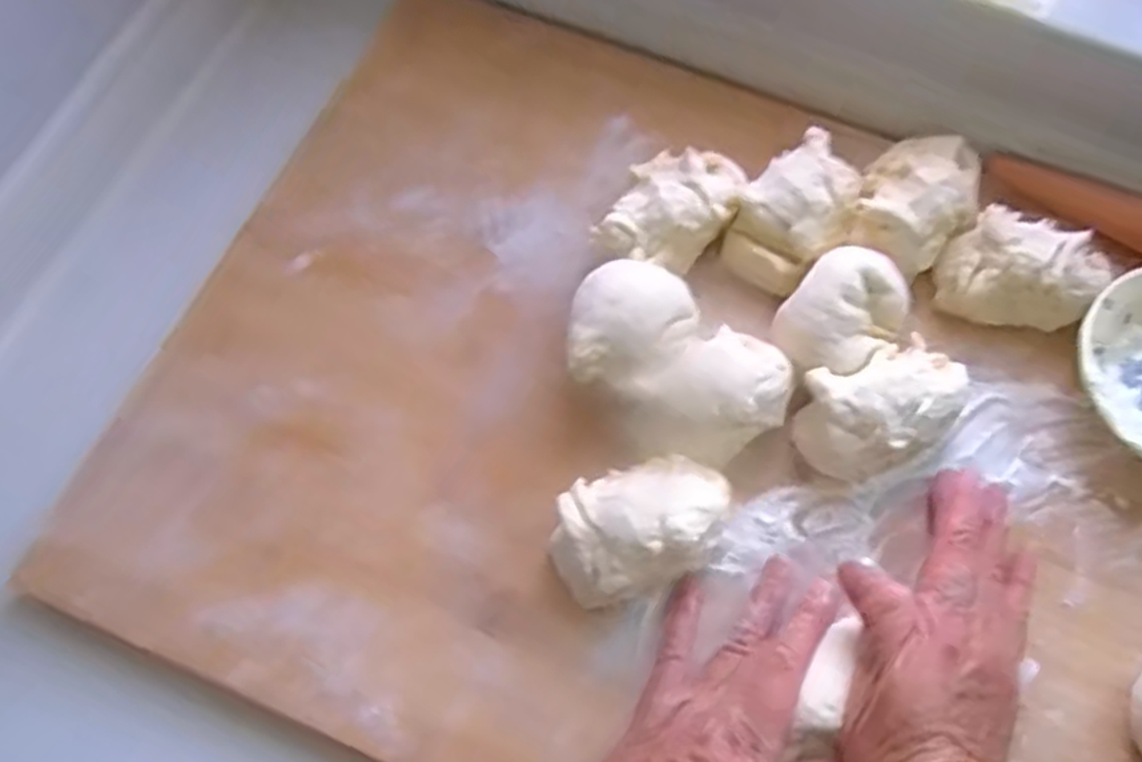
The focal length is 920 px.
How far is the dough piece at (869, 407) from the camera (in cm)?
43.9
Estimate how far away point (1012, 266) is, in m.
0.45
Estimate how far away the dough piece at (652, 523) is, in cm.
41.9
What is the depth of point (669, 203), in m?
0.45
